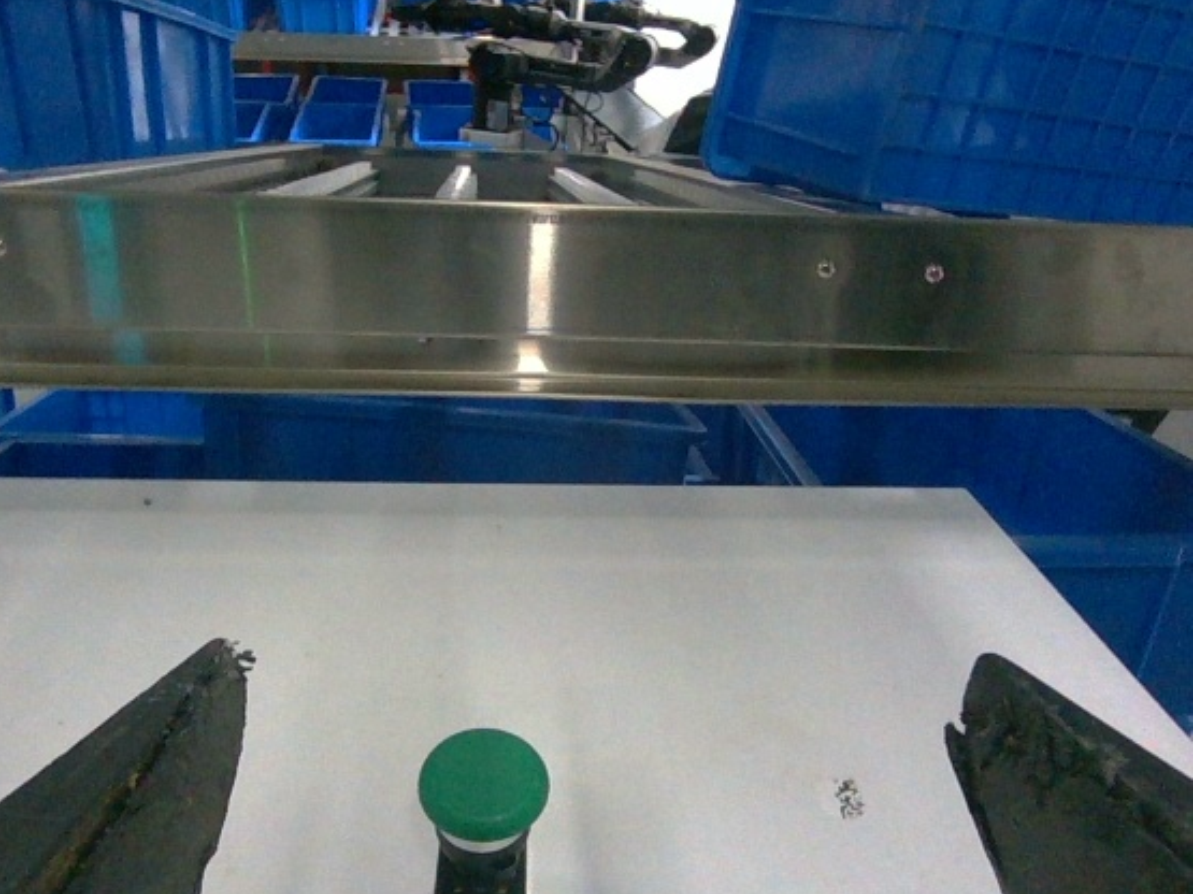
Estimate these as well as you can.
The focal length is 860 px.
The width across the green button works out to 0.035 metres.
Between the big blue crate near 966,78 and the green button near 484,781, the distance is 0.455 metres.
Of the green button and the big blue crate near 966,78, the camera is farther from the big blue crate.
